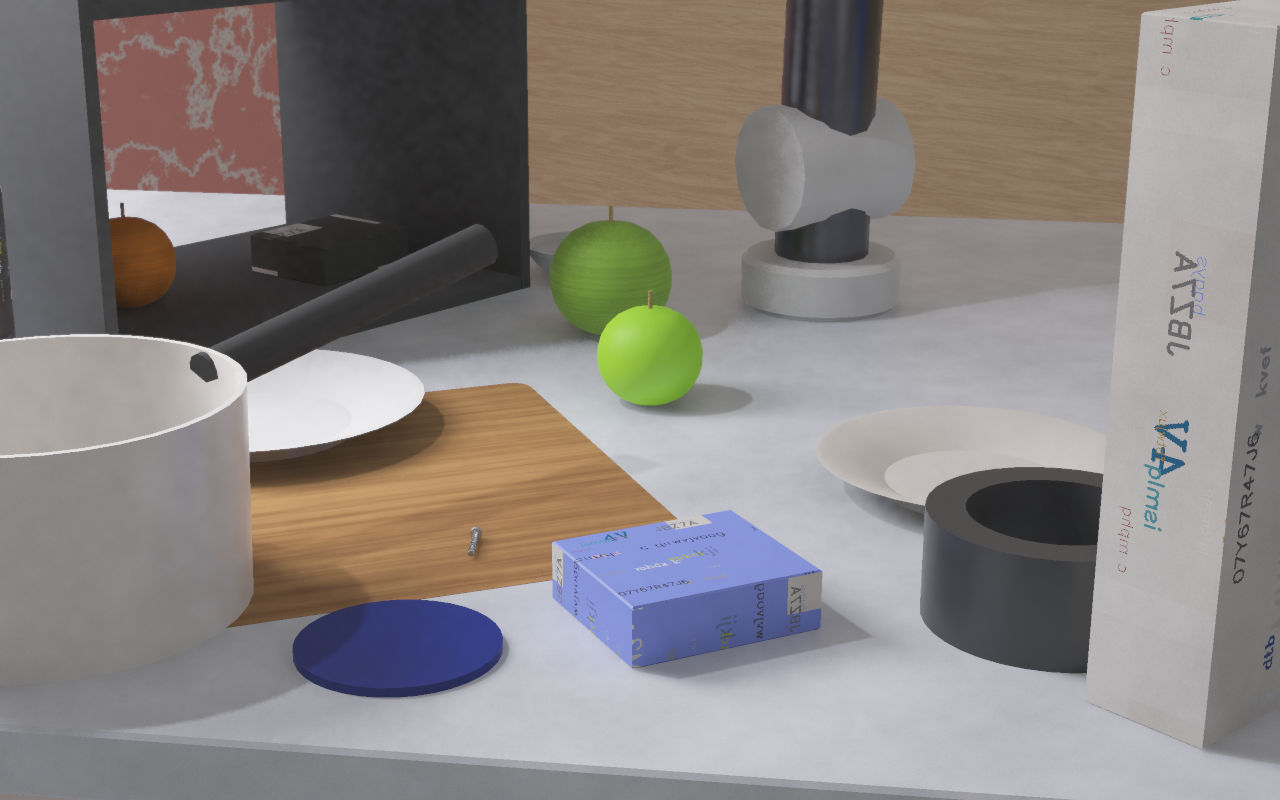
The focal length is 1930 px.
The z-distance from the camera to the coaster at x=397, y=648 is 77.9 cm.
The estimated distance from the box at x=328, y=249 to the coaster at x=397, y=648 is 57.9 cm.
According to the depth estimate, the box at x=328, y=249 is 131.0 cm from the camera.
